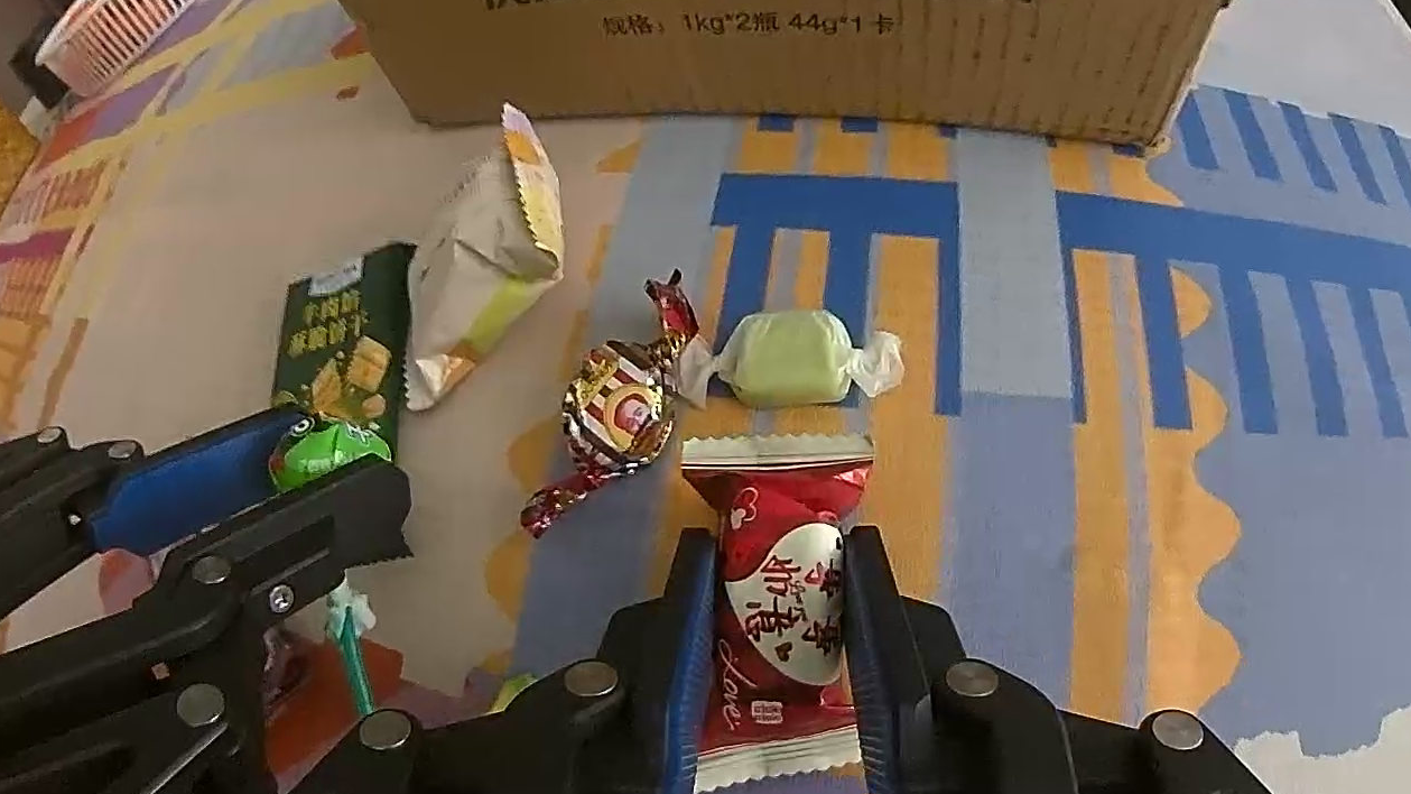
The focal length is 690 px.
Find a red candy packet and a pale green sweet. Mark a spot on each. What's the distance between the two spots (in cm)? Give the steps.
Red candy packet: at (778, 707), depth ~ 10.5 cm
Pale green sweet: at (783, 357), depth ~ 14.3 cm
Gap in the image plane ~ 5.9 cm
Depth gap = 14.3 - 10.5 = 3.8 cm
Distance = sqrt(gap in the image plane**2 + depth gap**2) = sqrt(5.9**2 + 3.8**2) = 7.0 cm
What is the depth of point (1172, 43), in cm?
12.9
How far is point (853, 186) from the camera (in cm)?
17.3
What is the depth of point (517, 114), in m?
0.154
